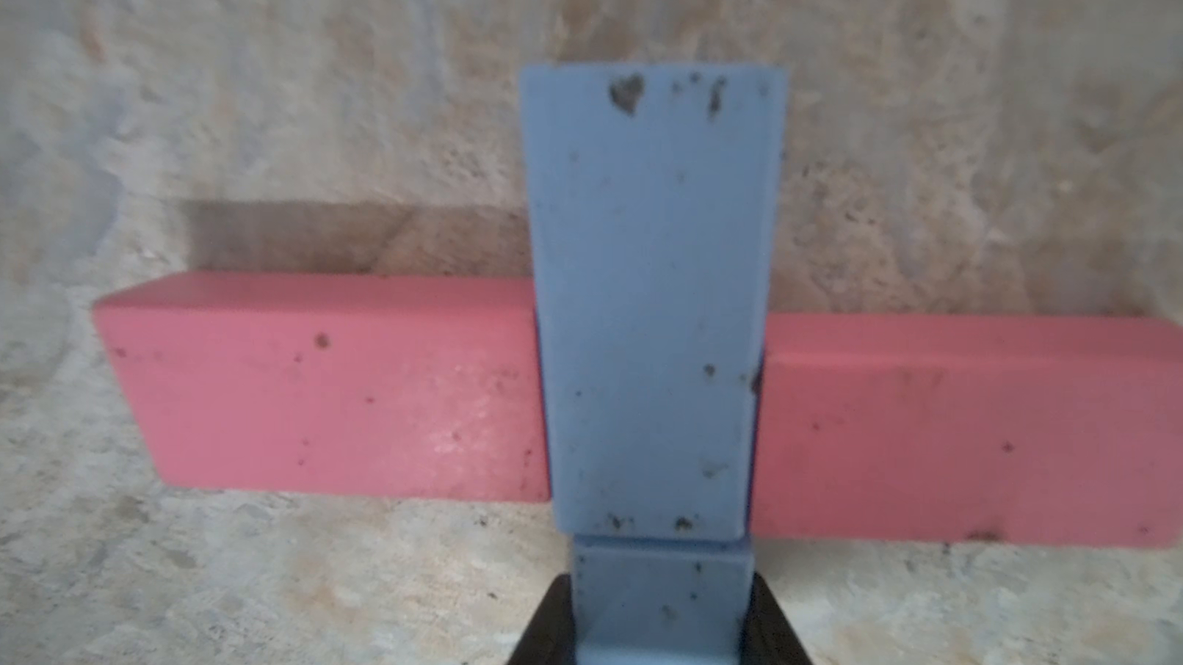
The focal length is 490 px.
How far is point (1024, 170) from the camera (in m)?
0.067
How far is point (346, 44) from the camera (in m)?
0.066
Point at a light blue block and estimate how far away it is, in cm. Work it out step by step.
Location: (661, 596)
Edge pixels: (576, 631), (741, 631)
Span in the image = 741 - 576 = 165 px
Actual span ≈ 2.6 cm
Depth = focal length × actual span / span in the image = 490 × 2.6 / 165 = 7.7 cm
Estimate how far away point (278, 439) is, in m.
0.072
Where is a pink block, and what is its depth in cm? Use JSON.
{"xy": [940, 428], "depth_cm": 6.5}
